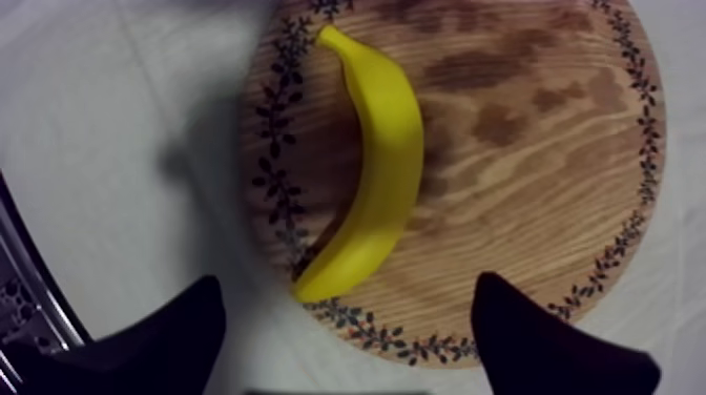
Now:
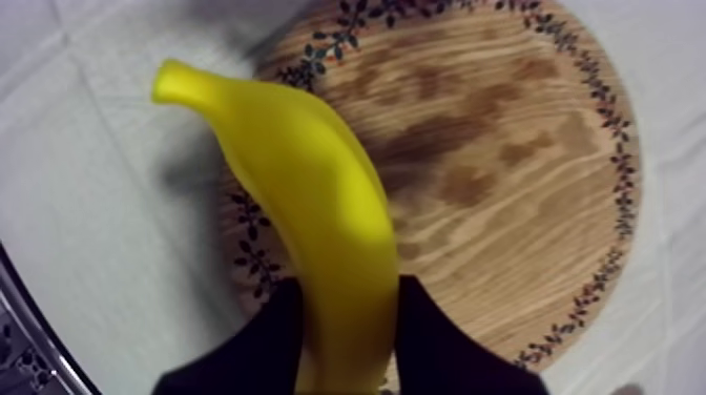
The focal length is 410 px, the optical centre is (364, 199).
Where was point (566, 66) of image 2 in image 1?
[600, 22]
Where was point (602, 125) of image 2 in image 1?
[631, 85]
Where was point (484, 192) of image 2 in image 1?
[516, 134]
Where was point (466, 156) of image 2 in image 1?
[501, 94]
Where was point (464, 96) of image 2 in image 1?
[502, 35]
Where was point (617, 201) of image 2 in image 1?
[641, 164]
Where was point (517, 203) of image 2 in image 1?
[547, 150]
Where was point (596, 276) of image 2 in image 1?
[617, 239]
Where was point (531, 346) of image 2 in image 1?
[550, 306]
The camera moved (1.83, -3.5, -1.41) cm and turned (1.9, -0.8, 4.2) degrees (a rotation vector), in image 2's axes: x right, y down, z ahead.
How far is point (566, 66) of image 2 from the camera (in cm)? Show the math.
In image 1: (600, 22)
Lens distortion: too large to triangulate
Estimated depth ≈ 24.1 cm
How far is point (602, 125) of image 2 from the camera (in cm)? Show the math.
In image 1: (631, 85)
Lens distortion: too large to triangulate
Estimated depth ≈ 25.3 cm
